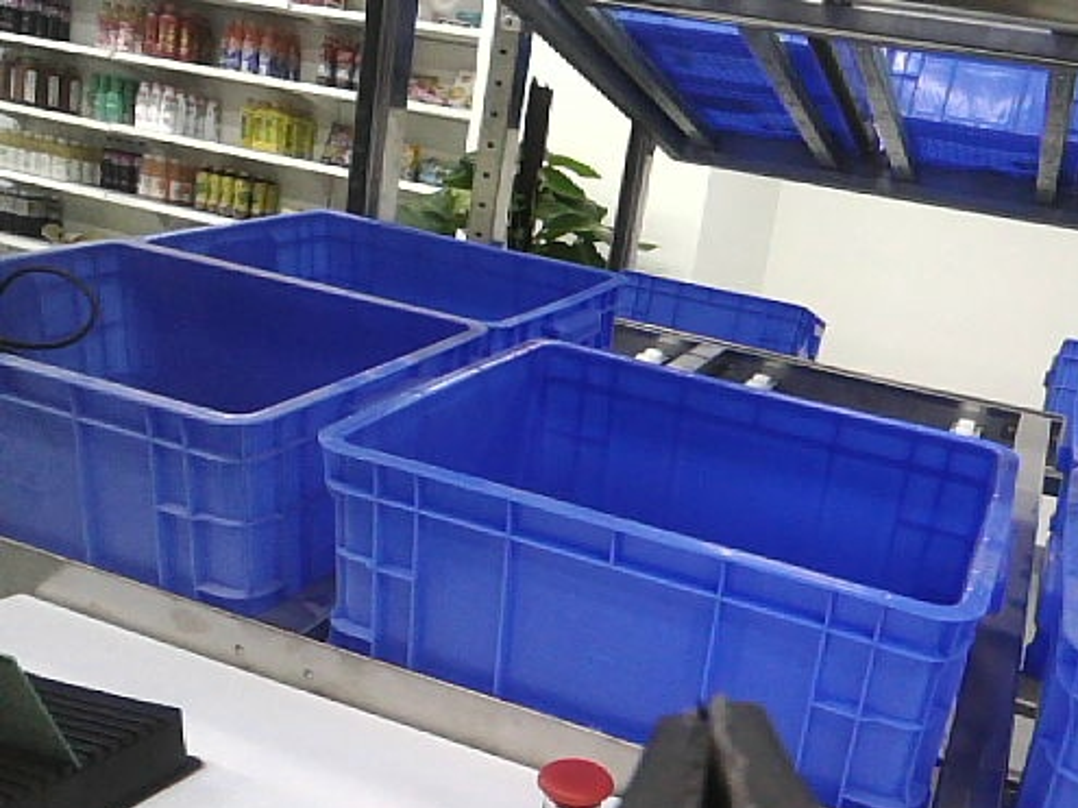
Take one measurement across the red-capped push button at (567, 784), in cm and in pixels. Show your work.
Actual size ≈ 3.7 cm
Edge pixels: (539, 784), (613, 784)
Size in pixels = 613 - 539 = 74 px
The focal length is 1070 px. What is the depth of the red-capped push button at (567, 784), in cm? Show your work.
Distance = focal length * actual size / size in pixels = 1070 * 3.7 / 74 = 53.5 cm
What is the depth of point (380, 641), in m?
0.72
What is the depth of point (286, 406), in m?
0.73
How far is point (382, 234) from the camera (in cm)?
133.5
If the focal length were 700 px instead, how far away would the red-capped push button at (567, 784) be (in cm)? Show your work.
Distance = focal length * actual size / size in pixels = 700 * 3.7 / 74 = 35.0 cm
